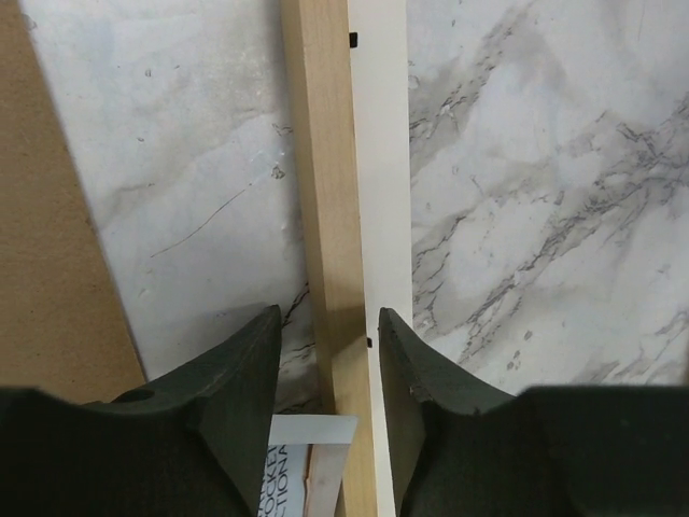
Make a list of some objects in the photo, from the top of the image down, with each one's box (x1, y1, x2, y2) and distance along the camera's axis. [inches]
wooden strip: [282, 0, 377, 517], 4.7 in
white strip: [349, 0, 412, 517], 5.7 in
wooden strip: [0, 1, 143, 402], 4.8 in
white strip: [269, 415, 357, 446], 6.0 in

